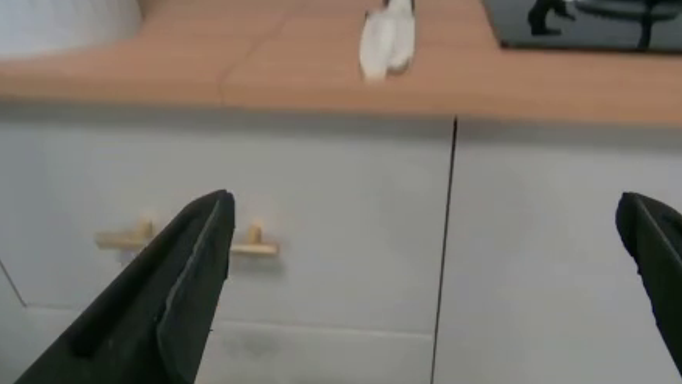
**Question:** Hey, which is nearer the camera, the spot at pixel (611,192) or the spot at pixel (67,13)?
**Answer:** the spot at pixel (611,192)

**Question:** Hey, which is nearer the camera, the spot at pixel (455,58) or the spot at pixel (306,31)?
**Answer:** the spot at pixel (455,58)

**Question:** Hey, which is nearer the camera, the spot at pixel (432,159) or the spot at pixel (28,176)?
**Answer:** the spot at pixel (432,159)

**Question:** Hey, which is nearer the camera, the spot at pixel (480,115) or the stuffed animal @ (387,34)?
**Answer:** the spot at pixel (480,115)

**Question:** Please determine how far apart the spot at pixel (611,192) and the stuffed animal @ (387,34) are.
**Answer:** 19.3 cm

